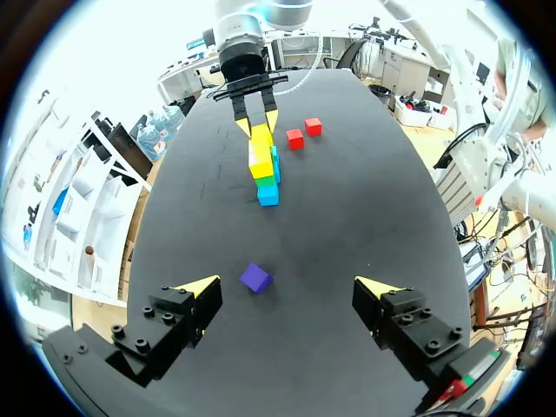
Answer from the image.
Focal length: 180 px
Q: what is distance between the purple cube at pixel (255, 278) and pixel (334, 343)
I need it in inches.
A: 5.8 in
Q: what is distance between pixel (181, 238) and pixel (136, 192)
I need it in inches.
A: 62.8 in
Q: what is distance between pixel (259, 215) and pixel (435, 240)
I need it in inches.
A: 12.8 in
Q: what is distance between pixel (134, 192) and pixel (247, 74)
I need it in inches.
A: 69.2 in
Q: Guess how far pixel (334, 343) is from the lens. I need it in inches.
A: 7.9 in
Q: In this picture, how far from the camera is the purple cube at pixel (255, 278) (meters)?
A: 0.235 m
